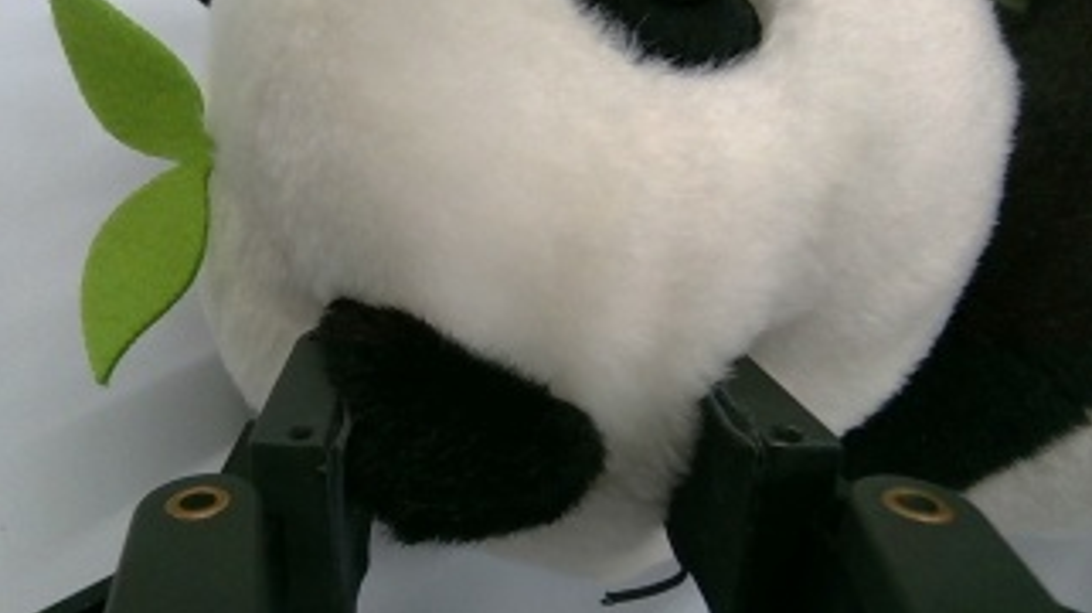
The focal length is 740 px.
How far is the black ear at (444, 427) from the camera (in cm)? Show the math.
Physical size ~ 2.2 cm
Edge pixels: (391, 526), (482, 358)
Size in pixels = sqrt((482 - 391)**2 + (526 - 358)**2) = 191 px
Depth = focal length * physical size / size in pixels = 740 * 2.2 / 191 = 8.5 cm
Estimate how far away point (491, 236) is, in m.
0.08
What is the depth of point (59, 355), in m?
0.14
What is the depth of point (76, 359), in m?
0.14
